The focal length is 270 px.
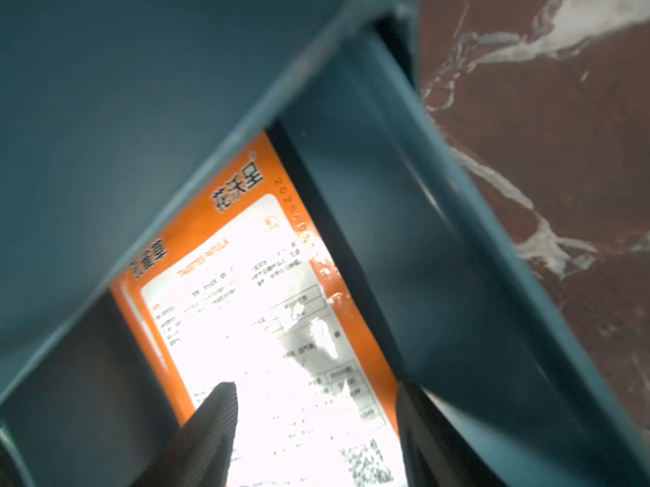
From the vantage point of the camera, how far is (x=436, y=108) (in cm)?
9.7

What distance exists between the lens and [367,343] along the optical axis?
104 millimetres

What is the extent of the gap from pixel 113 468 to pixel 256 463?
0.222ft

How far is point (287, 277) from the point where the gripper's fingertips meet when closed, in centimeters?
4.2

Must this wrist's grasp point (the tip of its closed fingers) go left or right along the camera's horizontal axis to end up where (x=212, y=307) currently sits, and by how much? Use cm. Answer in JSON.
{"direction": "left", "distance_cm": 4.9}

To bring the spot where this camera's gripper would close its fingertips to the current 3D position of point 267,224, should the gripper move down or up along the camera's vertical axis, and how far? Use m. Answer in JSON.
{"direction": "up", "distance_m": 0.057}

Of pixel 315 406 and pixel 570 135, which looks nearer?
pixel 570 135

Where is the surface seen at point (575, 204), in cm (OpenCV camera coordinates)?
(7.8, -1.1, 8.8)

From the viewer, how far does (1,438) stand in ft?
0.341

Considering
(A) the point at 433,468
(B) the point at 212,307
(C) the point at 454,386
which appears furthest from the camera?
(B) the point at 212,307

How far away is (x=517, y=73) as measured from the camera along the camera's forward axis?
0.290 ft

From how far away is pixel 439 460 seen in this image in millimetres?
68

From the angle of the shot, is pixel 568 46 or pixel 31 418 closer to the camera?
pixel 568 46

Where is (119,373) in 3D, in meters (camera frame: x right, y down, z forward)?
(-0.109, 0.064, 0.141)

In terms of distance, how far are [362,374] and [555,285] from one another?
71 millimetres

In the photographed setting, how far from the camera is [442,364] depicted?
0.103 m

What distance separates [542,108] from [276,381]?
0.134 m

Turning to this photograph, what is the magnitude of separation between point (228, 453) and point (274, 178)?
90 mm

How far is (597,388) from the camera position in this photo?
91mm

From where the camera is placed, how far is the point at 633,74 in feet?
0.261

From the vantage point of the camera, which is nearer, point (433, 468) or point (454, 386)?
point (433, 468)

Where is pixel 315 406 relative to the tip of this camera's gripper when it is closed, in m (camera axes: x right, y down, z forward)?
(-0.001, 0.013, 0.017)

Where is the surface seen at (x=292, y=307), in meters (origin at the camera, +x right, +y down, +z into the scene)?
(-0.014, 0.024, 0.112)

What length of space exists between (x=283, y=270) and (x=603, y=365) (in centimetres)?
11.0

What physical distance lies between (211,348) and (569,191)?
14.9 cm

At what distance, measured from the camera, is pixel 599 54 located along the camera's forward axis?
0.081m

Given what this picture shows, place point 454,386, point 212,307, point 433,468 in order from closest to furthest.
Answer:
point 433,468 → point 454,386 → point 212,307
